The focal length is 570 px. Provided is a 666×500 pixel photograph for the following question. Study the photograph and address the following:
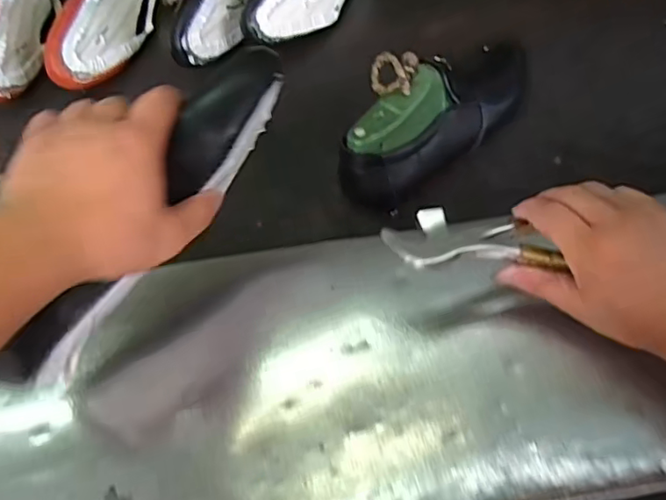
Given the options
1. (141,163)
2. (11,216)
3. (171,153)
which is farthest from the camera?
(171,153)

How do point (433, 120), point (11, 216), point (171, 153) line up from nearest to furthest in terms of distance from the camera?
point (11, 216)
point (171, 153)
point (433, 120)

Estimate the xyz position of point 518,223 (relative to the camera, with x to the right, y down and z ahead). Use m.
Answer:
(0.132, -0.019, 0.395)

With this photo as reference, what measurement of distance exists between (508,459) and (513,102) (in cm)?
36.8

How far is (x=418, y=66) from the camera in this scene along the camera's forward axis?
0.509 meters

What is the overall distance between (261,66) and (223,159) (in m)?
0.077

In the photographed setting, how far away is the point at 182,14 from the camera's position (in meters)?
0.678

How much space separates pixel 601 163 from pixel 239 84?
0.354 metres

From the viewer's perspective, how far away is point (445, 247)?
38.6 cm

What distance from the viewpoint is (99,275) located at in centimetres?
30.8

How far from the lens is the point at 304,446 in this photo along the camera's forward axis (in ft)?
1.254

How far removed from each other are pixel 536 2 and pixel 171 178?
1.976 feet

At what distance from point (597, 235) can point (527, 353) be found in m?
0.100

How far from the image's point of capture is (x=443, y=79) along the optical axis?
1.694 ft

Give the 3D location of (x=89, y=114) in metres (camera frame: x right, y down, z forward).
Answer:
(-0.144, -0.081, 0.348)

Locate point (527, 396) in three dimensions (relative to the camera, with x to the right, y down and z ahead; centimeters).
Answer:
(13.3, 10.0, 38.3)

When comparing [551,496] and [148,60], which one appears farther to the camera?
[148,60]

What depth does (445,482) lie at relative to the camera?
1.177 ft

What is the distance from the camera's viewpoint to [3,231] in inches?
10.78

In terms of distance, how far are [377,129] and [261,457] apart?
0.279 meters

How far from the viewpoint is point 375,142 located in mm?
493

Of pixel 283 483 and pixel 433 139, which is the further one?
pixel 433 139

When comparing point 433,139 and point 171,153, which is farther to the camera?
point 433,139
